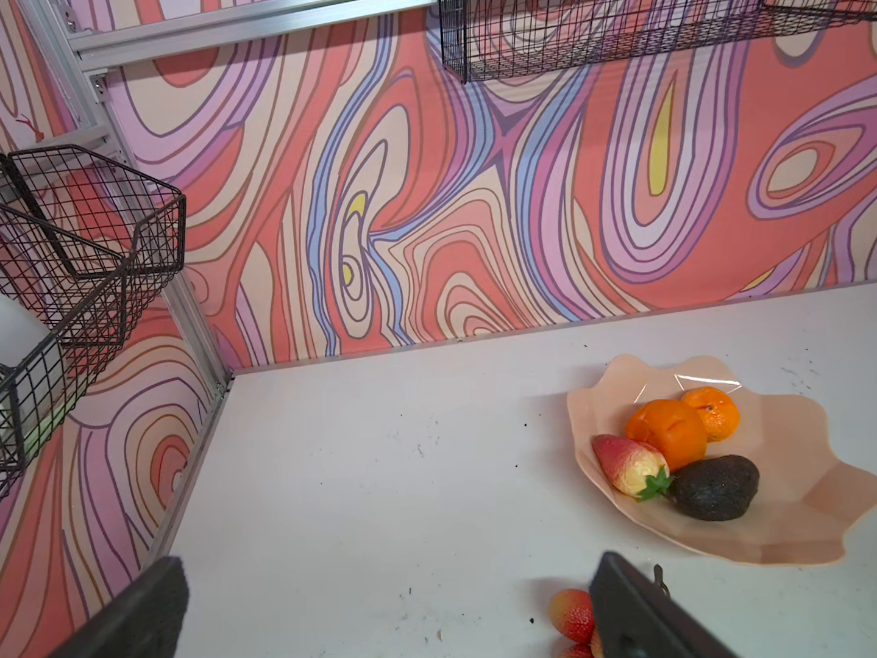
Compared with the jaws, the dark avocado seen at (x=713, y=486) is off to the right.
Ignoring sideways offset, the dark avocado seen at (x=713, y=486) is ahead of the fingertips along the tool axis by 0.23 m.
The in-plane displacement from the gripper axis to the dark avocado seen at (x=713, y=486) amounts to 0.32 m right and 0.19 m down.
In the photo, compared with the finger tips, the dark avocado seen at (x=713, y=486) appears higher.
